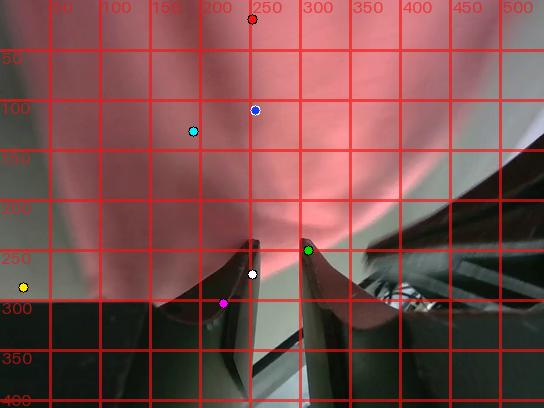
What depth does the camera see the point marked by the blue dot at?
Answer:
About 122 mm
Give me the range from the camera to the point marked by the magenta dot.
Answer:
About 78 mm
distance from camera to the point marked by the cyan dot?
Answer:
About 113 mm
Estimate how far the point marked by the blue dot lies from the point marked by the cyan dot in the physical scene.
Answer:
About 24 mm
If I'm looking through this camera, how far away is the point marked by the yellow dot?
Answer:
About 103 mm
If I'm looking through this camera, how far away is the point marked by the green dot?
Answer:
About 126 mm
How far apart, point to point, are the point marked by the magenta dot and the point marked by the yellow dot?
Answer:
About 71 mm
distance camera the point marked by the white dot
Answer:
About 101 mm
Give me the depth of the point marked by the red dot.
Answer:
About 101 mm
